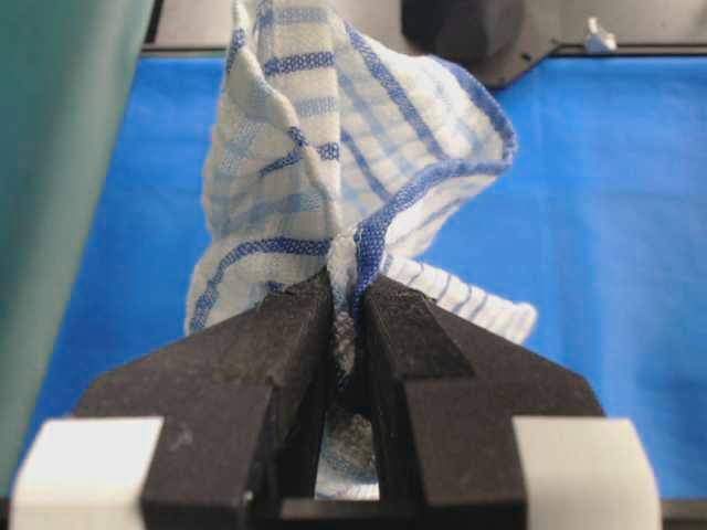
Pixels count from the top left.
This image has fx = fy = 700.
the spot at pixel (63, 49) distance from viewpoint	60 cm
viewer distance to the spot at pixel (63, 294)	62 cm
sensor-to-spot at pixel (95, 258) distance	65 cm
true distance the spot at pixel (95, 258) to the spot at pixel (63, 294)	5 cm
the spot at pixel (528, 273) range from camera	60 cm
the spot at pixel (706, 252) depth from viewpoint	60 cm
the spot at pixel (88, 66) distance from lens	64 cm
